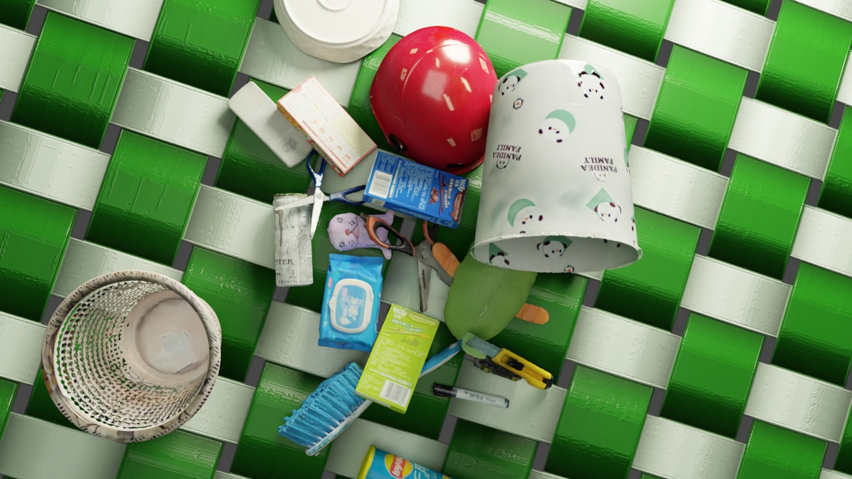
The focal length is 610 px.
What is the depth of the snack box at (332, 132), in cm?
98.8
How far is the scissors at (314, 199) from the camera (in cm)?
97.0
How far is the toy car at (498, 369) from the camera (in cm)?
101.3
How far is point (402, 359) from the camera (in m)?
0.955
